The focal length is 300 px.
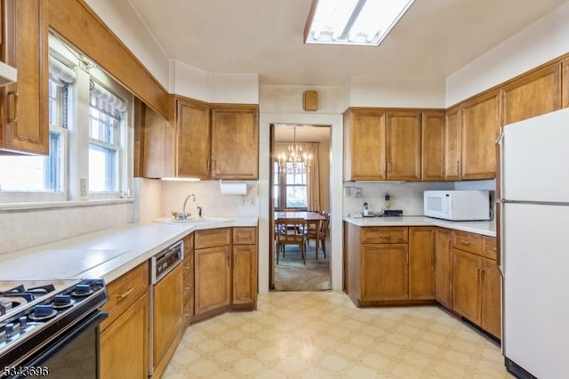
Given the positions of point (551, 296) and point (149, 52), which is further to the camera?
point (149, 52)

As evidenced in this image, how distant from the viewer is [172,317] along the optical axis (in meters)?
2.10

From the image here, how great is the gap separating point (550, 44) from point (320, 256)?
423 centimetres

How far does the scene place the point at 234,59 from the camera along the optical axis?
2998 millimetres

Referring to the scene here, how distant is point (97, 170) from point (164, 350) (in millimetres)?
1553

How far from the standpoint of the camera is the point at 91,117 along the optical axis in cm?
239

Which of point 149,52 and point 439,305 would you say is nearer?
point 149,52

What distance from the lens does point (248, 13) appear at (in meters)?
2.23

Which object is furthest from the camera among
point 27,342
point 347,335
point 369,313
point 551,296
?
point 369,313

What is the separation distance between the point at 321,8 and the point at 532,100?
6.19 ft

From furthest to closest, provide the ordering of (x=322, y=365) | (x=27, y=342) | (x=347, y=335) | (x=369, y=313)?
(x=369, y=313) > (x=347, y=335) > (x=322, y=365) > (x=27, y=342)

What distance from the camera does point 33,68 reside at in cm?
116

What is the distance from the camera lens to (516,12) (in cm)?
221

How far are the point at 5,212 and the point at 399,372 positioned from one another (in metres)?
2.56

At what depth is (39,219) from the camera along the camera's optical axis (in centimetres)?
172

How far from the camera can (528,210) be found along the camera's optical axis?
6.16ft

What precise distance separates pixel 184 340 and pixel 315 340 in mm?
1089

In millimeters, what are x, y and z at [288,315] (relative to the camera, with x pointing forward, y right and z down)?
(2961, 40, 1262)

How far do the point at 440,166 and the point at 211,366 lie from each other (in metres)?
3.13

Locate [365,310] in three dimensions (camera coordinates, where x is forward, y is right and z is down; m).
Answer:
(3.10, 0.86, 1.27)

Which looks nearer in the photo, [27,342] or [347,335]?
[27,342]

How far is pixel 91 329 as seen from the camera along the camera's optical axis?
103 centimetres

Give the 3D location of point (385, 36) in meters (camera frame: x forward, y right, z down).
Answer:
(2.30, 0.79, -1.20)
